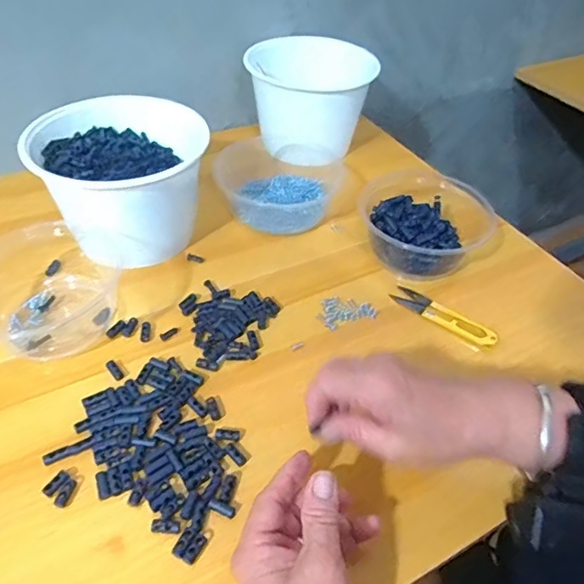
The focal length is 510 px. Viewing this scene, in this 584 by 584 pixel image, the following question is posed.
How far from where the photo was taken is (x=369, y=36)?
70.7 centimetres

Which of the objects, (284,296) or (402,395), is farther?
(284,296)

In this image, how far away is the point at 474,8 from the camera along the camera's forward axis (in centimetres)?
72.7

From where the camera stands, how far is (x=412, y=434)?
296 millimetres

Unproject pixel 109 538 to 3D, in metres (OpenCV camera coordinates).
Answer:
(-0.117, 0.157, 0.324)

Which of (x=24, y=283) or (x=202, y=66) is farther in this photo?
(x=202, y=66)

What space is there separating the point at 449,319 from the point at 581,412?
0.17m

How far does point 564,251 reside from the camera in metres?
1.18

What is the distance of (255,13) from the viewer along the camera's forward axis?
600 millimetres

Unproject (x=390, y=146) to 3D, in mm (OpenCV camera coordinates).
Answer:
(125, -184, 642)

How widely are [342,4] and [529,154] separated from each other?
600 millimetres

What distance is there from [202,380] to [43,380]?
0.12 m

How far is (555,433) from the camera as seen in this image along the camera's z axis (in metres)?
0.29

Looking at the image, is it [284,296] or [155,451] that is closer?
[155,451]

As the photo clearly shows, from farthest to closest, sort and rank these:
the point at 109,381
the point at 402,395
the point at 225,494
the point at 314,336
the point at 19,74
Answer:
the point at 19,74, the point at 314,336, the point at 109,381, the point at 225,494, the point at 402,395

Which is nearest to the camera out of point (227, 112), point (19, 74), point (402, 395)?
point (402, 395)

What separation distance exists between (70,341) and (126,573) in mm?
196

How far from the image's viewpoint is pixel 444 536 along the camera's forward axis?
336 millimetres

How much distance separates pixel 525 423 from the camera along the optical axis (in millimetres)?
297

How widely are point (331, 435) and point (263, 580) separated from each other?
9.6 cm

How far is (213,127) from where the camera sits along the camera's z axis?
2.266 ft

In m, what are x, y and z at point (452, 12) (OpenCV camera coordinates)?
(0.230, -0.400, 0.725)

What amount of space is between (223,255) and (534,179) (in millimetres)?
912
